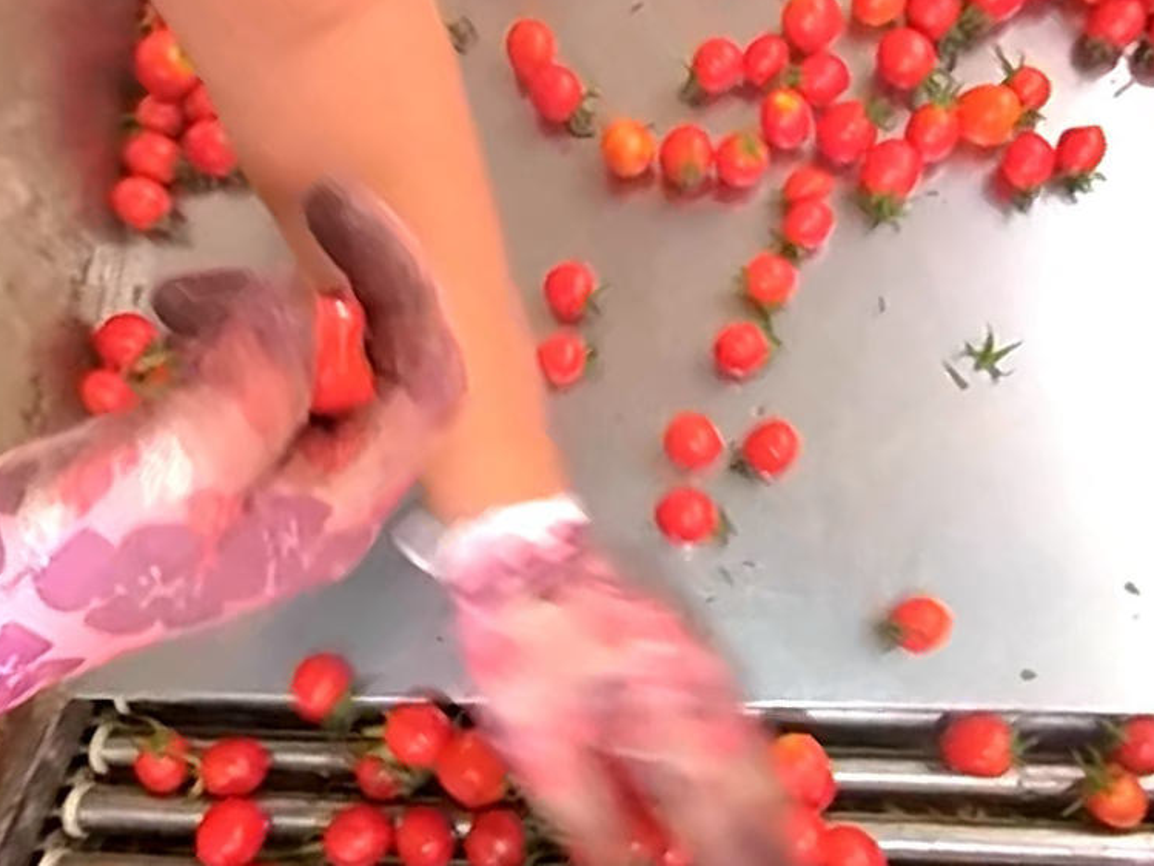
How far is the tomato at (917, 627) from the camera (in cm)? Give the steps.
Edges: (880, 624), (954, 624)
Real span ≈ 3.3 cm
Span in pixels = 954 - 880 = 74 px
Focal length ≈ 1050 px
Depth = focal length × real span / span in pixels = 1050 × 3.3 / 74 = 46.8 cm
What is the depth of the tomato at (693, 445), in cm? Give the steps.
Edges: (662, 441), (724, 441)
Real span ≈ 3.0 cm
Span in pixels = 724 - 662 = 62 px
Depth = focal length × real span / span in pixels = 1050 × 3.0 / 62 = 50.8 cm
